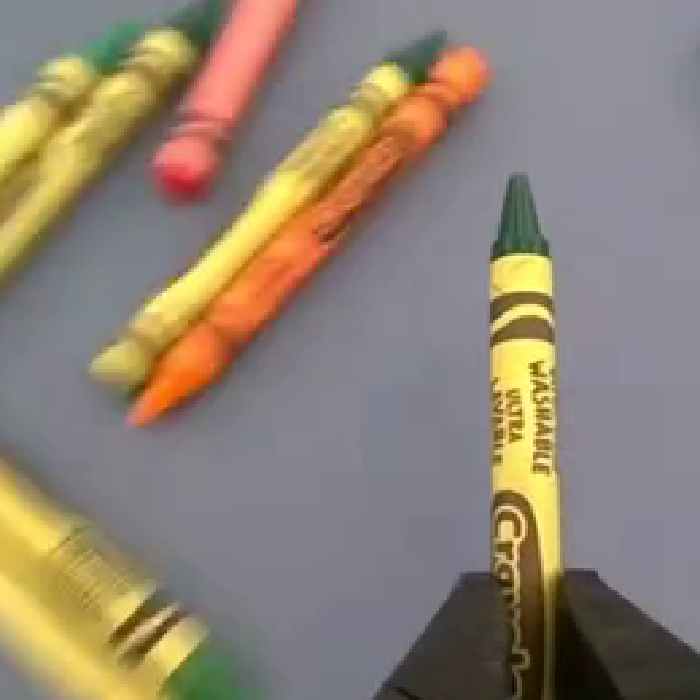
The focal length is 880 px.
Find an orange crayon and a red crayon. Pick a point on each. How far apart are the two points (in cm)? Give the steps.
Orange crayon: at (300, 249), depth ≈ 15.8 cm
Red crayon: at (216, 82), depth ≈ 16.2 cm
Gap in the image plane ≈ 3.6 cm
Depth gap = 16.2 - 15.8 = 0.4 cm
Total distance = sqrt(gap in the image plane^2 + depth gap^2) = sqrt(3.6^2 + 0.4^2) = 3.6 cm
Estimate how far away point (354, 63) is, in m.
0.172
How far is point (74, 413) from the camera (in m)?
0.156
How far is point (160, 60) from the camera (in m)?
0.163
